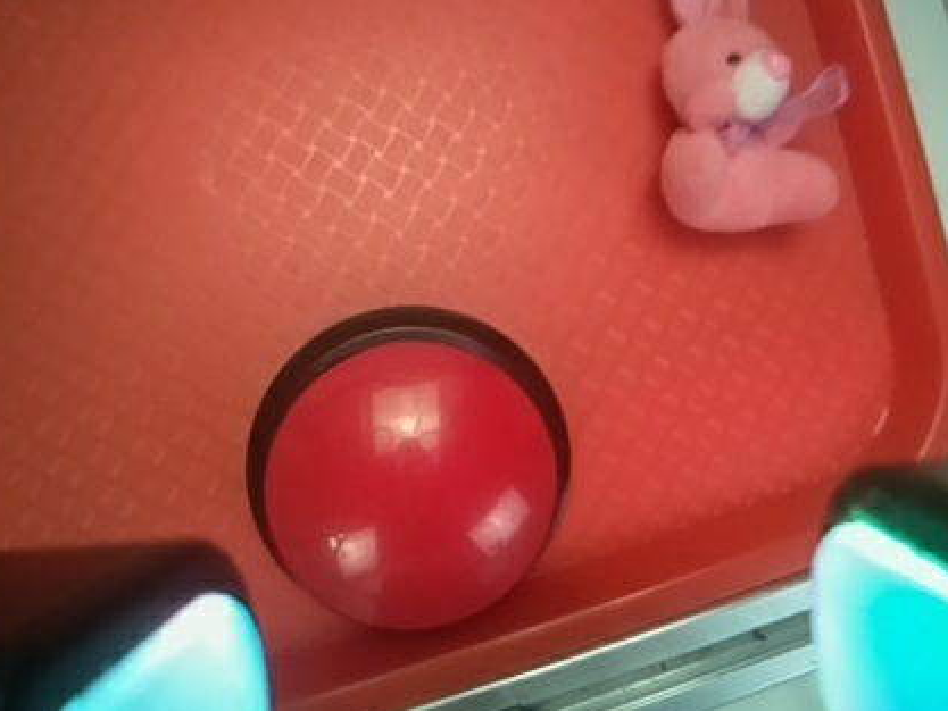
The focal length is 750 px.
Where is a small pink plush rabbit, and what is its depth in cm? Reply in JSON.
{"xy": [730, 171], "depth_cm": 20.5}
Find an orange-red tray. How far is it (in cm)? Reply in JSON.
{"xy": [251, 55], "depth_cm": 21.1}
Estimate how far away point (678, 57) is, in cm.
21.3
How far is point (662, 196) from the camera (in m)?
0.231
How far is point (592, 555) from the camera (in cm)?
22.4
